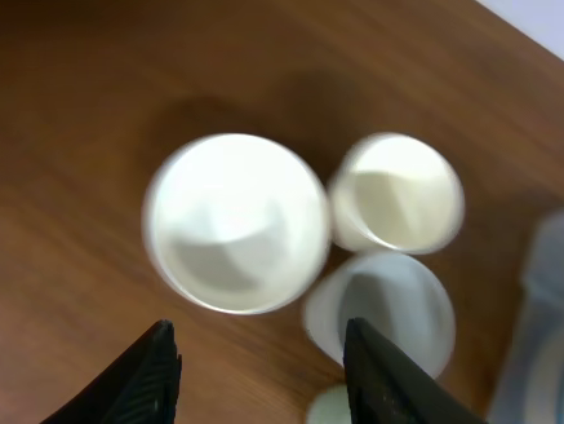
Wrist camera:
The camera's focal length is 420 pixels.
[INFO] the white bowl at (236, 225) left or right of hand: Left
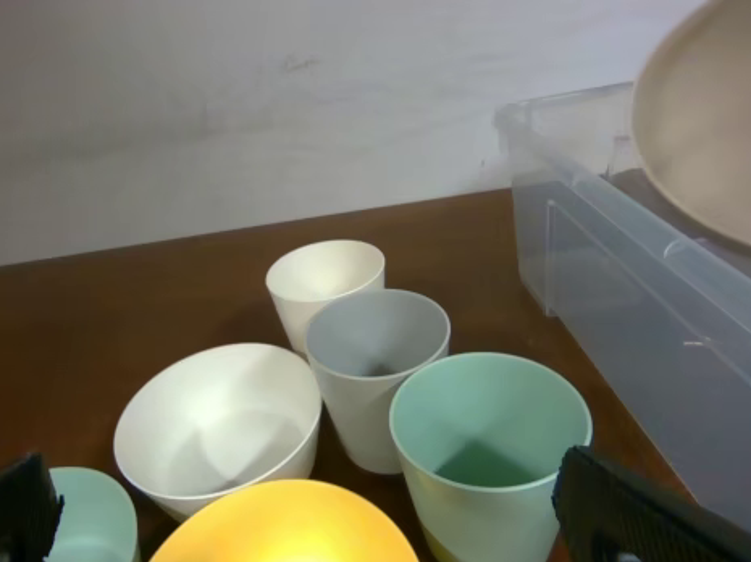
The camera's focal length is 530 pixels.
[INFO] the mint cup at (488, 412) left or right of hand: Right
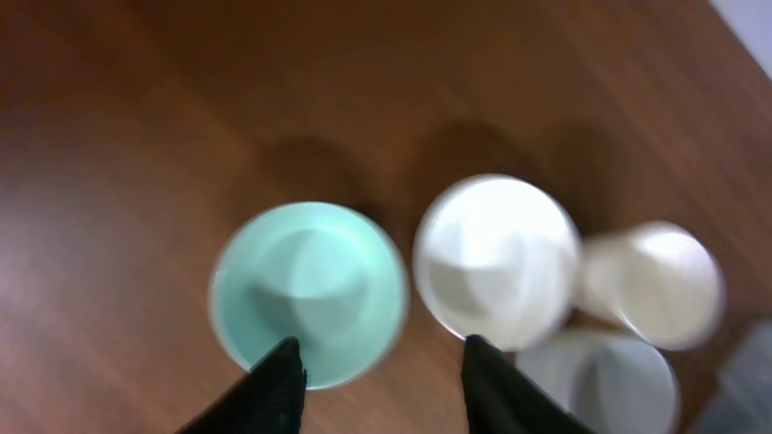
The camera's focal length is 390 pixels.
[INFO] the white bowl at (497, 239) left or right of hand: Right
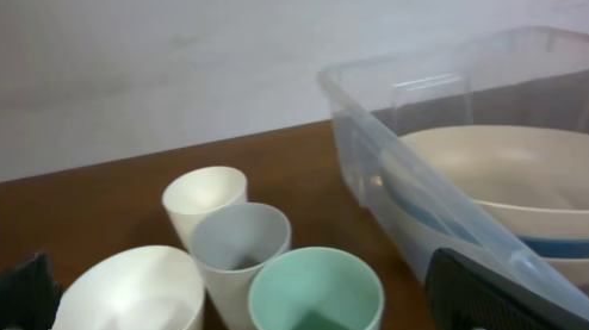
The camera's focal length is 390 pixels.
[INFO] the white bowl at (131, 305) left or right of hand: Left
